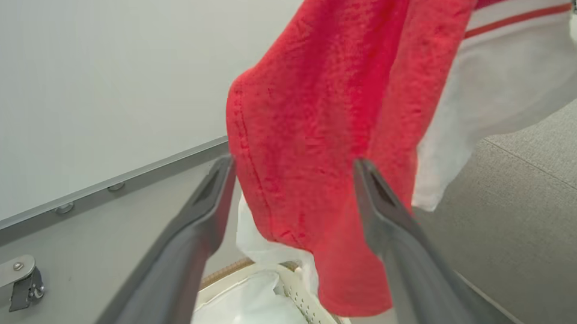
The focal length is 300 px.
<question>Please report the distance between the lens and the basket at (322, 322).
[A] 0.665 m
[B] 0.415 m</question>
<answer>B</answer>
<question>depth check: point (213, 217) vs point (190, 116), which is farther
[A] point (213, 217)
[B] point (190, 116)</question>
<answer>B</answer>
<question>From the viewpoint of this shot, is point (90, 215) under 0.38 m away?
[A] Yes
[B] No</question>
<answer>B</answer>
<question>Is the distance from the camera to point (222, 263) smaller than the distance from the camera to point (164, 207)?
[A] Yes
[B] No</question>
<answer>A</answer>
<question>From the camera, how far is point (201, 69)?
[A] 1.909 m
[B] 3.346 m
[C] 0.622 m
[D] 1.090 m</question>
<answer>C</answer>
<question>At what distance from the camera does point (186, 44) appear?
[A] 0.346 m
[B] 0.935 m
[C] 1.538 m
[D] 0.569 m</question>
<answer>D</answer>
